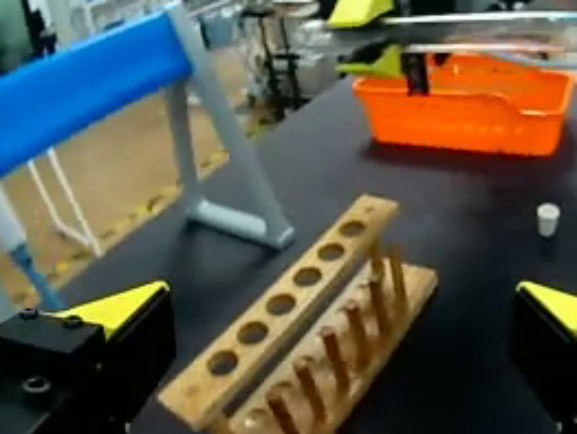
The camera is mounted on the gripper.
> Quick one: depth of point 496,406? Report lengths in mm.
Approx. 292 millimeters.
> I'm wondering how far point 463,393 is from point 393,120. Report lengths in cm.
Approx. 40.8 centimeters.
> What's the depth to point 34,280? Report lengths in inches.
Approx. 12.5 inches.
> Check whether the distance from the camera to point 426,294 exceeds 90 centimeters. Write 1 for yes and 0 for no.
0
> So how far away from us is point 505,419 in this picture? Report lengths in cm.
Approx. 28.1 centimeters.
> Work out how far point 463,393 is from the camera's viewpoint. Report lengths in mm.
Approx. 311 millimeters.
